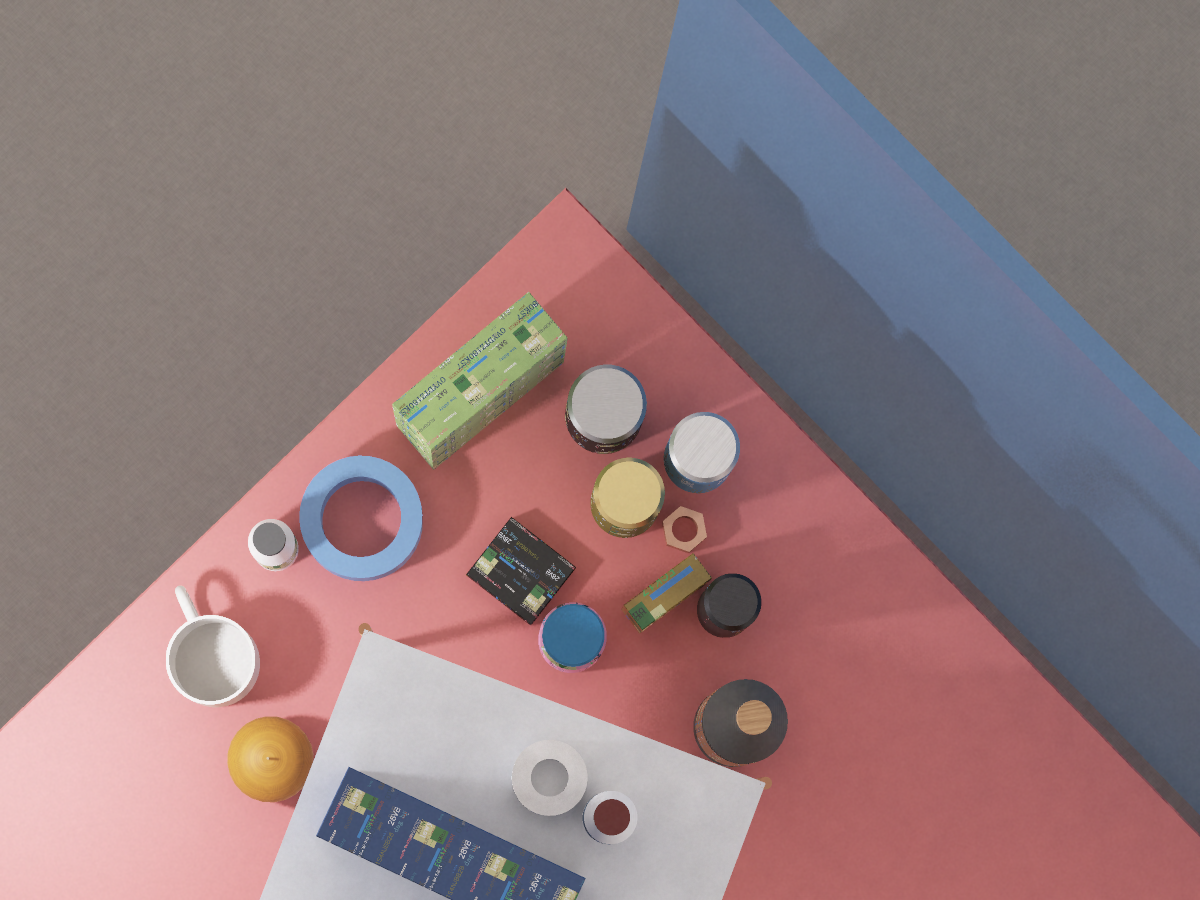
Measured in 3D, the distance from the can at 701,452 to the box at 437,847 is 0.60 meters.
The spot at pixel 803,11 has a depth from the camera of 4.81 meters.
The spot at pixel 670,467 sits 3.74 meters from the camera.
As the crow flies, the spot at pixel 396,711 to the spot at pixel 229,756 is 0.37 meters.
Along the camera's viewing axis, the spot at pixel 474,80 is 4.79 meters out.
